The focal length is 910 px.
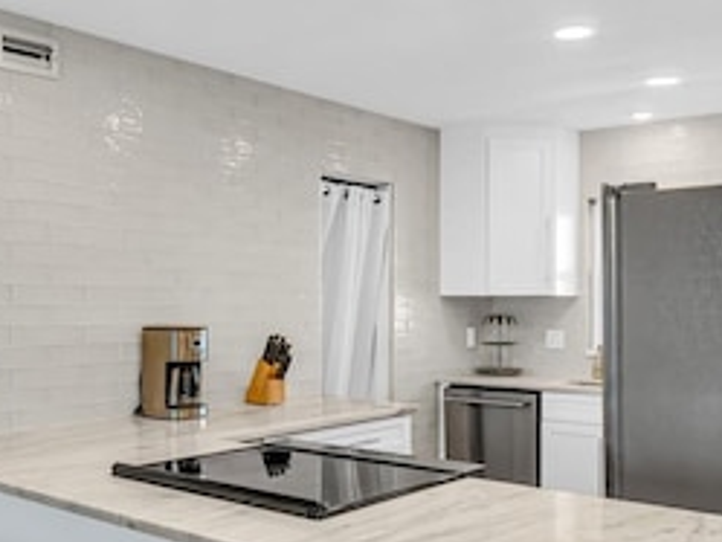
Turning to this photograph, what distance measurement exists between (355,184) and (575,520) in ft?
9.98

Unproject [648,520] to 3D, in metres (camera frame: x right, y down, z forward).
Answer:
(0.59, 0.52, 1.85)

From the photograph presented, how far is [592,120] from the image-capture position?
4.96 metres

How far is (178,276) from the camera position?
365 cm

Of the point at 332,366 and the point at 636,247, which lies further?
the point at 332,366

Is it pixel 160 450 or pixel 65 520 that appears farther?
pixel 160 450

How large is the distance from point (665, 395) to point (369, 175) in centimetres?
216

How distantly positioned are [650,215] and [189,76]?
6.24 ft

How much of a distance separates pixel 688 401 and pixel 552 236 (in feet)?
7.23

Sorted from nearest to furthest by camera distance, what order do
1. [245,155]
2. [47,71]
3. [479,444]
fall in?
[47,71] → [245,155] → [479,444]

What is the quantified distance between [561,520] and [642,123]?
3602mm

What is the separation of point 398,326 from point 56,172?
2179 millimetres

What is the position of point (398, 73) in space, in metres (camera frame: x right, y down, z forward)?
(0.16, -0.84, 3.97)

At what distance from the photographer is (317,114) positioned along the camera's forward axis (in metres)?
4.39

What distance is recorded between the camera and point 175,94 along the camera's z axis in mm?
3677

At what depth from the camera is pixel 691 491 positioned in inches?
115

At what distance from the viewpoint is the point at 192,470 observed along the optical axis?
225 cm

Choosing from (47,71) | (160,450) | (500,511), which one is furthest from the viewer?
(47,71)

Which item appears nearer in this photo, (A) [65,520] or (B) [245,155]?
(A) [65,520]

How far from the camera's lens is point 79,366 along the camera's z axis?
3.28 m

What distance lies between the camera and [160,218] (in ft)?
11.8

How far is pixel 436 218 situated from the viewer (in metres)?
5.20

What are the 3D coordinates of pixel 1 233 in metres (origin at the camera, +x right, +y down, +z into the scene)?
(-1.21, -0.12, 3.06)
